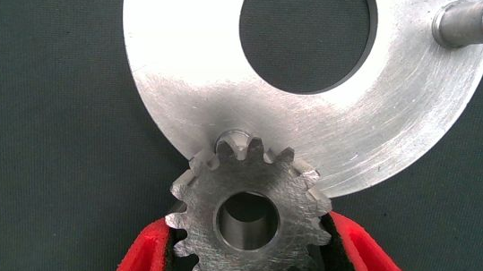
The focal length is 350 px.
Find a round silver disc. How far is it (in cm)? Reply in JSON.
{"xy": [362, 129], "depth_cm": 13.1}
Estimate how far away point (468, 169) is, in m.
0.141
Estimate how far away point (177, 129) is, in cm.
13.3
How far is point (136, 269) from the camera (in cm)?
7.6
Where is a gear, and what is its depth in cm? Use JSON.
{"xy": [250, 251], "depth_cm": 8.6}
